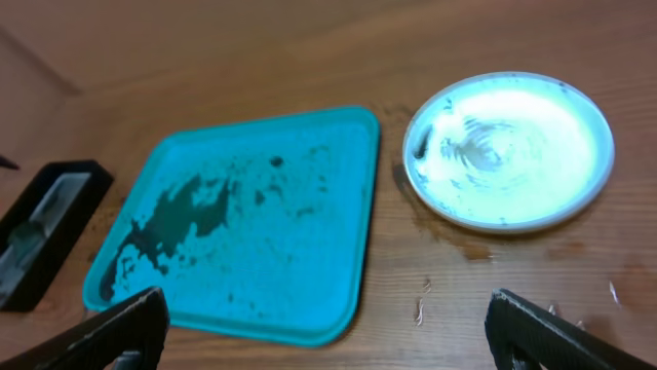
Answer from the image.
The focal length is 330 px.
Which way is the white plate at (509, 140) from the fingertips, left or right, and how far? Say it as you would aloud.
right: twenty centimetres
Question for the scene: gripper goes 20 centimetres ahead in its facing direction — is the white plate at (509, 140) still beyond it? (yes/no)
yes
